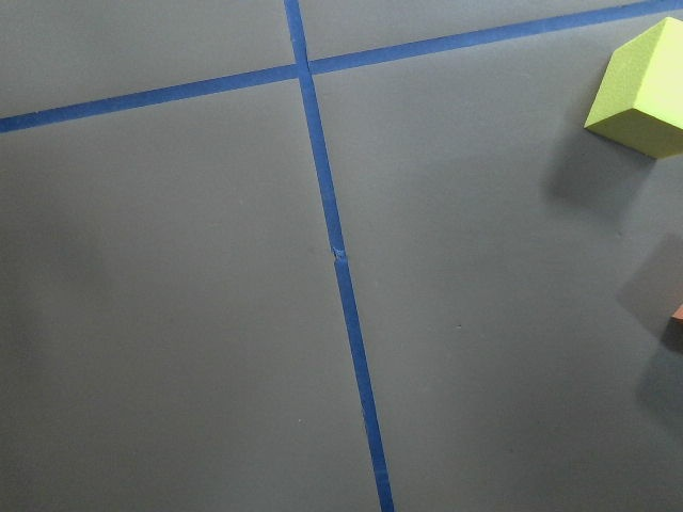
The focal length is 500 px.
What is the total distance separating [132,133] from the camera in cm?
35.2

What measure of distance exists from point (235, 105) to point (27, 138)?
0.488 feet

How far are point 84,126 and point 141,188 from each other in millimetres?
58

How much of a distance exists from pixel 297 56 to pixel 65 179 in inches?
7.35

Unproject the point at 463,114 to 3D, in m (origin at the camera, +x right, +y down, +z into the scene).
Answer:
(0.088, -0.104, 0.359)

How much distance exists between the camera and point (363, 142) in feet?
1.174

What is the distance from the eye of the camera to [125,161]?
0.353 metres

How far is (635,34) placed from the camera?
359 millimetres

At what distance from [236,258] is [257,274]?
0.063 ft

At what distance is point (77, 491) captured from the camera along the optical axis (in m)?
0.366

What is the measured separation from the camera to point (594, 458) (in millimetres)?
377

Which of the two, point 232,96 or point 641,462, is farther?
point 641,462

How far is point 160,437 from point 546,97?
377mm

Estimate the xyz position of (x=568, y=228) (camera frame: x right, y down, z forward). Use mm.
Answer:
(167, -22, 366)

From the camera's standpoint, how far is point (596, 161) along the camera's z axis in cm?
36.4

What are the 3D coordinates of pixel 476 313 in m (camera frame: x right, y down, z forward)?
(0.100, 0.040, 0.368)

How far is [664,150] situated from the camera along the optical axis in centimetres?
34.5

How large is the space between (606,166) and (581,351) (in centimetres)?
13.8

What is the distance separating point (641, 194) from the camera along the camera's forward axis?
36.6 centimetres

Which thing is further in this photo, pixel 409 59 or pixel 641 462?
pixel 641 462
